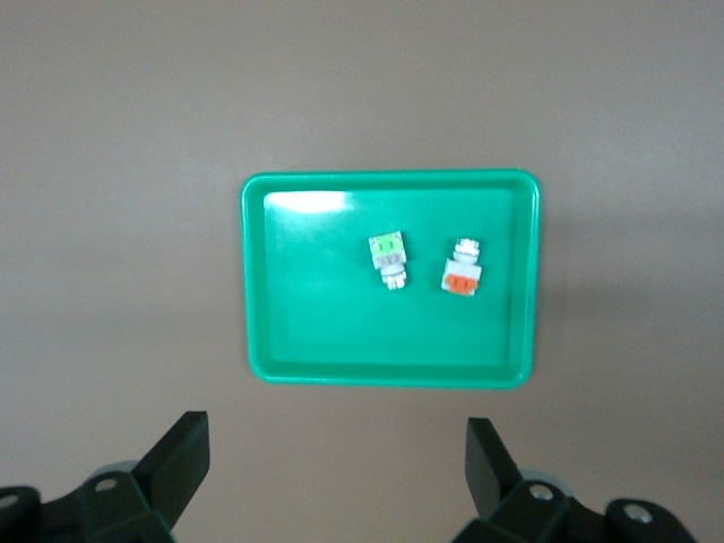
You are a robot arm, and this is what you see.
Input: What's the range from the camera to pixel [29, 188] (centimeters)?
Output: 54.5 centimeters
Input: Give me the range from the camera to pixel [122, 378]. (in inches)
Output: 22.8 inches
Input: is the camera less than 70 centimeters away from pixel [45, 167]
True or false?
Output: true
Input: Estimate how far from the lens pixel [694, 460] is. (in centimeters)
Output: 53.7 centimeters
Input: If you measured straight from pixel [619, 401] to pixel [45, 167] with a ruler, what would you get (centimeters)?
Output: 76.3 centimeters
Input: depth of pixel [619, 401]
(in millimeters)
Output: 532 millimeters
